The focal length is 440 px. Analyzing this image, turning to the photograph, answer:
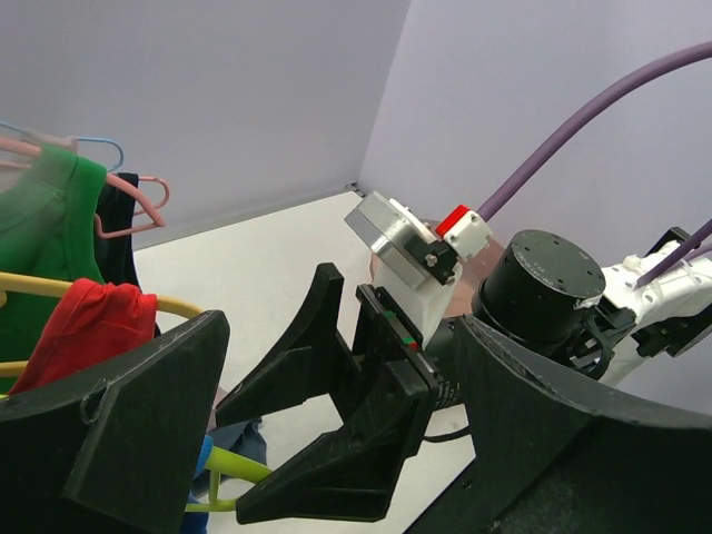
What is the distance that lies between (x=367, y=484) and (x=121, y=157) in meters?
0.752

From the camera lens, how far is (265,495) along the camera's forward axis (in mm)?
219

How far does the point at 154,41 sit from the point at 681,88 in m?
0.841

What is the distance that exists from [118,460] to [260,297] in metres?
0.797

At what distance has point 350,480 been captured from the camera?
23.1cm

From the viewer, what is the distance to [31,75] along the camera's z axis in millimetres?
611

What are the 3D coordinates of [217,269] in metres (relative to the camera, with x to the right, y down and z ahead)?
(-0.278, -0.005, 0.892)

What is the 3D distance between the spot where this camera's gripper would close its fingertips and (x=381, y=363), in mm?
100

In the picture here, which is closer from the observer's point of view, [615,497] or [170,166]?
[615,497]

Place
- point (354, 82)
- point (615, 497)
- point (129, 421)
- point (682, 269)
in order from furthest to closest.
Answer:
point (354, 82) → point (682, 269) → point (129, 421) → point (615, 497)

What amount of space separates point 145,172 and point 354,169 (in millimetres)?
602

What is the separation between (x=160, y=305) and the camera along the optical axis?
0.296m

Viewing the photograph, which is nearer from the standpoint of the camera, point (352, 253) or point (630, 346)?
point (630, 346)

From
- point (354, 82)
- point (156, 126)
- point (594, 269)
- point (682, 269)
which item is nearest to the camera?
point (594, 269)

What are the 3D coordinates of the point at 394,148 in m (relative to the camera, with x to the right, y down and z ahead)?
(0.109, -0.331, 1.172)

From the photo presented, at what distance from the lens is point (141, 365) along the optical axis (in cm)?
9.4

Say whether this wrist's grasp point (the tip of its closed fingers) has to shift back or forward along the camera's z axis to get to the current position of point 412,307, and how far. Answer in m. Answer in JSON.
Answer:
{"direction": "forward", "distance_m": 0.083}

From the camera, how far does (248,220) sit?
1035mm

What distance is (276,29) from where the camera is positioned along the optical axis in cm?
81.1

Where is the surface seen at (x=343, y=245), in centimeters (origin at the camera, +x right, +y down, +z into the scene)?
(-2.5, -6.4, 105.6)

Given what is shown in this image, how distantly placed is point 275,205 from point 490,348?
3.534 feet

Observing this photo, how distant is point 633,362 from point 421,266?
46.7cm

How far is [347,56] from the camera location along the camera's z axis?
971 mm

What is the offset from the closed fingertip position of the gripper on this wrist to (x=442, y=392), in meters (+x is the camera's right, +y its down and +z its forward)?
(0.056, 0.053, 0.104)

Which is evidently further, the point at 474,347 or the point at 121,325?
the point at 121,325

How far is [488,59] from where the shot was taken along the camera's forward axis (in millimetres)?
903

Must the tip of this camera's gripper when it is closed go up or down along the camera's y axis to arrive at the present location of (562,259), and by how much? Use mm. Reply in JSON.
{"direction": "up", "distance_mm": 24}
